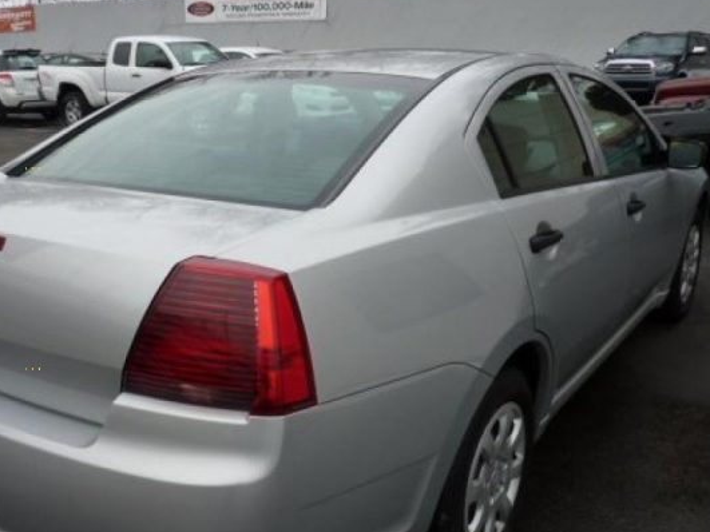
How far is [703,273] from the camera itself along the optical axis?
6.05 m

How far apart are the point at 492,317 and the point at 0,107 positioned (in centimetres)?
1739

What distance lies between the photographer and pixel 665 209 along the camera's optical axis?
157 inches

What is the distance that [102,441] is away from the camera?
175cm

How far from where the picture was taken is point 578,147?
10.6ft

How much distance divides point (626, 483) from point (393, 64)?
1767 mm

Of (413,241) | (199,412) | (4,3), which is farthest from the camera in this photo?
(4,3)

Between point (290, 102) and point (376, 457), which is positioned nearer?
point (376, 457)

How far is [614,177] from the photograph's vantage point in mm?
3406

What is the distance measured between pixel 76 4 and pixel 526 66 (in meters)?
31.2

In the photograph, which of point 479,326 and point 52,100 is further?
point 52,100

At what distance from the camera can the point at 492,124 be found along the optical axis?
265 cm

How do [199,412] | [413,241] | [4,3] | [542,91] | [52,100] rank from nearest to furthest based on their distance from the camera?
1. [199,412]
2. [413,241]
3. [542,91]
4. [52,100]
5. [4,3]

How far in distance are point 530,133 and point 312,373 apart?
1.52 metres

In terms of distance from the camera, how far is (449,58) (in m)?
2.94

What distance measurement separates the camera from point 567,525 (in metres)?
2.83

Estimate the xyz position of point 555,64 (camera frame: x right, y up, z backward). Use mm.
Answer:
(780, 786, -3322)

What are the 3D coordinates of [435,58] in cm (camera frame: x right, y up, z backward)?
(28, 73, -295)

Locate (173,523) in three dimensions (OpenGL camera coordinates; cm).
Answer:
(-38, -54, -166)

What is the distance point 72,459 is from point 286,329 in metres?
0.55

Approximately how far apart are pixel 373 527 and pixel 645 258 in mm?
2246

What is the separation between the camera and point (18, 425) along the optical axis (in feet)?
6.07

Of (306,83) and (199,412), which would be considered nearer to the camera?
(199,412)
